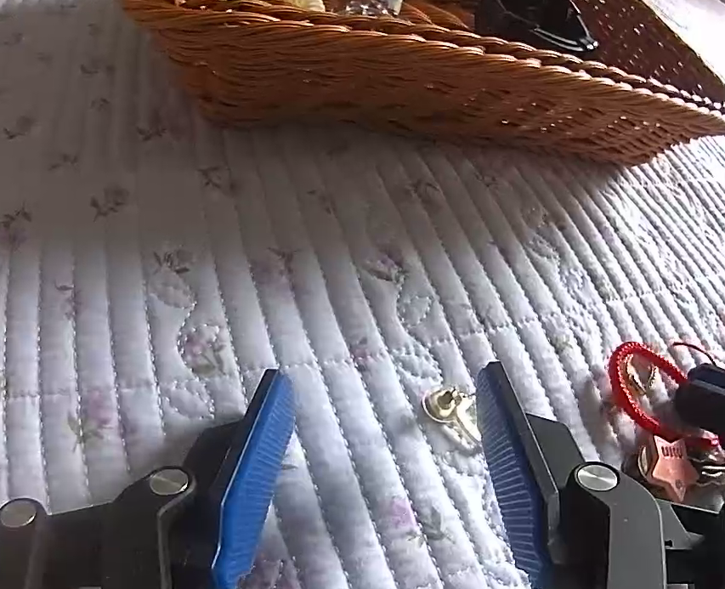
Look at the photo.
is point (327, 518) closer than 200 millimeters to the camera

yes

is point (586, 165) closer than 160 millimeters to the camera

no

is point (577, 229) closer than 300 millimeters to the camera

yes

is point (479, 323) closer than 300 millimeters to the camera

yes

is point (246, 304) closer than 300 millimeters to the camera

yes

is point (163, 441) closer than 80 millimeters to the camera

no

